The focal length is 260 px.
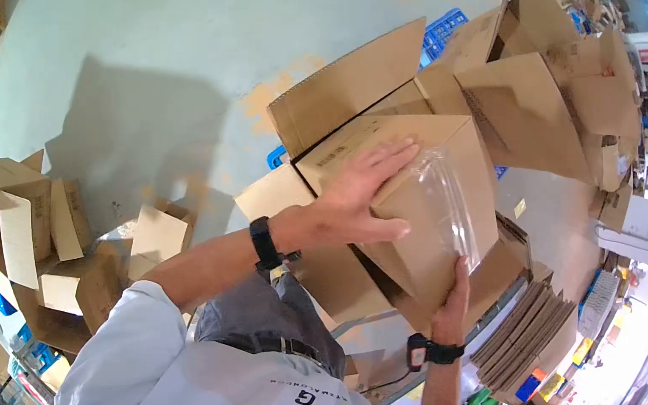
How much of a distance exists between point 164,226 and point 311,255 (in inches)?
28.69

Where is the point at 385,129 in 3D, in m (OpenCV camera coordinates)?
(0.106, -0.123, 0.427)

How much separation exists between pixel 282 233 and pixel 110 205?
4.234 ft

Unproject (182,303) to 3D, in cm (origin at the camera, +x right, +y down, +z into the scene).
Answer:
(-16.2, 12.0, 25.6)

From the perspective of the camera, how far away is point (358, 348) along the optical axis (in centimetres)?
166.6

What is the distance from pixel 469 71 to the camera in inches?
25.64

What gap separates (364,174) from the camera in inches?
11.54

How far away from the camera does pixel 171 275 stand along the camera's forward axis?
0.248m

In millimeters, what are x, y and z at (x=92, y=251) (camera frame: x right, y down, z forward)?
(-1260, 292, 988)

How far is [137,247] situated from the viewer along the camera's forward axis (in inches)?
38.27

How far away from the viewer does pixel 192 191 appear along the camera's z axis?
3.978 ft

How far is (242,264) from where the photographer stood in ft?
0.906

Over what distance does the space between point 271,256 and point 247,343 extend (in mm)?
178

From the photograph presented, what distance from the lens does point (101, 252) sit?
101.7 centimetres

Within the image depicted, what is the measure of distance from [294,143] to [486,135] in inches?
29.46

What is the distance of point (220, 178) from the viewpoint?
1.234 meters

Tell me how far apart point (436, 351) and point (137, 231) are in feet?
3.923

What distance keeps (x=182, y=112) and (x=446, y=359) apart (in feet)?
4.152
